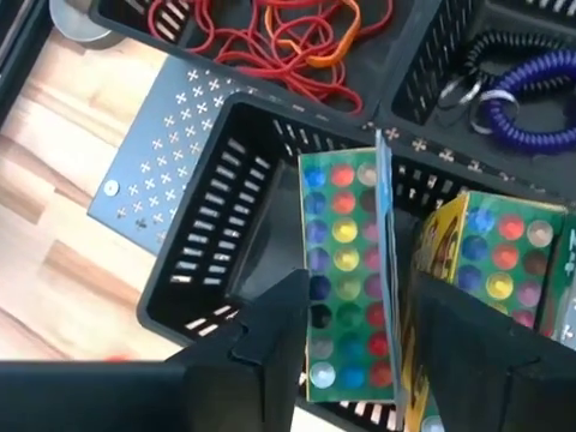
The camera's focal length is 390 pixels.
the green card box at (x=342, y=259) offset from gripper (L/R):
Left by 7 millimetres
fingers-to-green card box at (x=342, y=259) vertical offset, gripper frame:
Up by 7 millimetres
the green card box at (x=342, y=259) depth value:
108 millimetres
